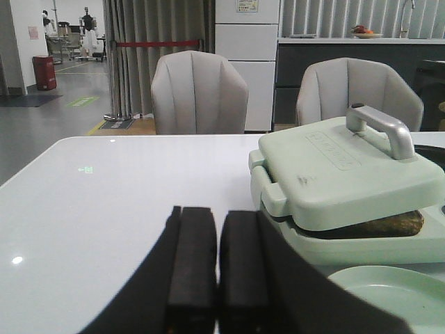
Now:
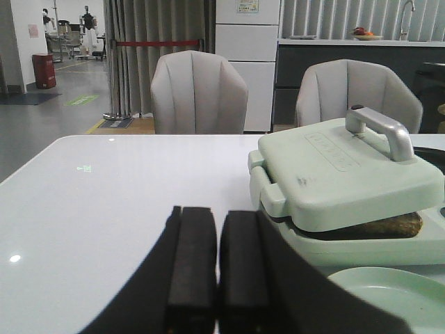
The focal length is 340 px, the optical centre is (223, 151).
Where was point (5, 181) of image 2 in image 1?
[6, 183]
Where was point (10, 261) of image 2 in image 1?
[12, 262]
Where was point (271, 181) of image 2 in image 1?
[272, 181]
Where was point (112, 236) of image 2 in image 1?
[113, 237]
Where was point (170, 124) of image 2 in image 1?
[170, 125]
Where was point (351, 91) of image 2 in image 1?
[351, 90]
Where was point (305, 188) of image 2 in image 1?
[306, 188]
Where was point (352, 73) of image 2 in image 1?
[352, 71]
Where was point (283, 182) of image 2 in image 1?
[283, 181]
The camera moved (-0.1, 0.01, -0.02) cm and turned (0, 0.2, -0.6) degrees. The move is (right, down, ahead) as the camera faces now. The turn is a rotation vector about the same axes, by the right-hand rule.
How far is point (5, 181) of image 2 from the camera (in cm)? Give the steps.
Same point in image 1: (6, 183)
Lens distortion: small
Corrected for the turn = (6, 183) rotated by (0, -0.2, 0.6) degrees = (4, 181)
Shift in x = 4 - 5 = -1 px, too small to triangulate
Depth ~ 62.0 cm
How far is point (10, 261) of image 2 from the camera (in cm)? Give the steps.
Same point in image 1: (12, 262)
Lens distortion: small
Corrected for the turn = (12, 262) rotated by (0, -0.2, 0.6) degrees = (9, 260)
Shift in x = 9 - 10 = -1 px, too small to triangulate
Depth ~ 41.1 cm
